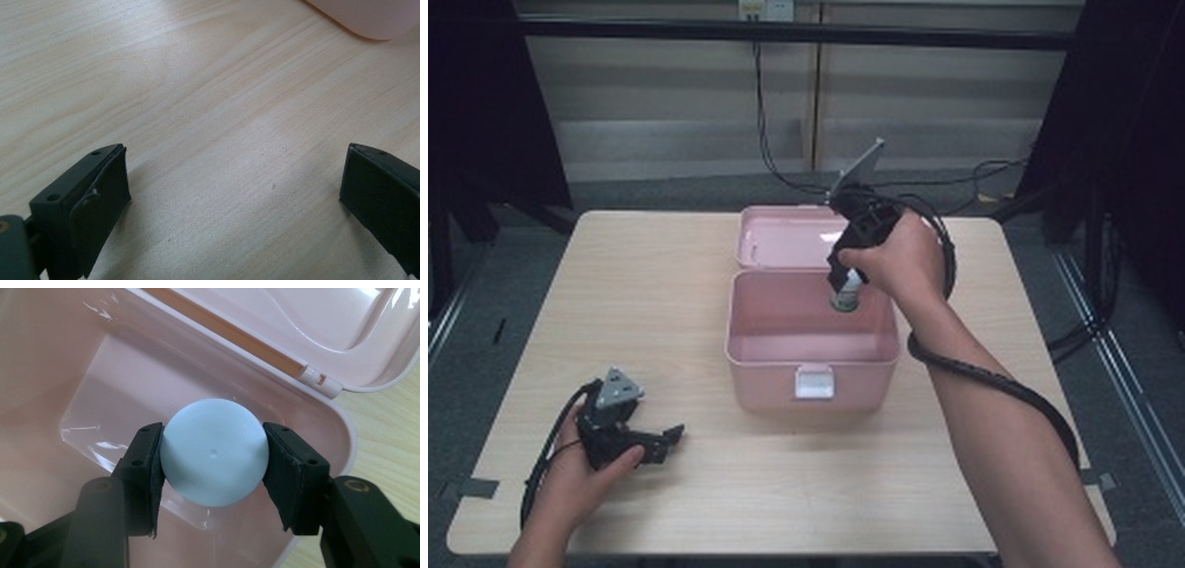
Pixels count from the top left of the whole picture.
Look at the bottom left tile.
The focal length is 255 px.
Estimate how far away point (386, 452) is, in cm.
24.2
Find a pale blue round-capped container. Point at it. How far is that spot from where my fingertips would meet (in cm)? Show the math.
Where the fingertips would meet: at (209, 442), depth ≈ 11.2 cm
Pale blue round-capped container: at (214, 459), depth ≈ 8.8 cm
Ahead = object depth - fingertip depth = 8.8 - 11.2 = -2.4 cm
Right of the fingertips ≈ 0.0 cm
Down from the fingertips ≈ 0.5 cm
Straight-line distance = sqrt(ahead^2 + right^2 + down^2) = sqrt((-2.4)^2 + 0.0^2 + 0.5^2) = 2.5 cm
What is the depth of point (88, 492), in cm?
6.6
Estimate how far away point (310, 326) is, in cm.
14.7
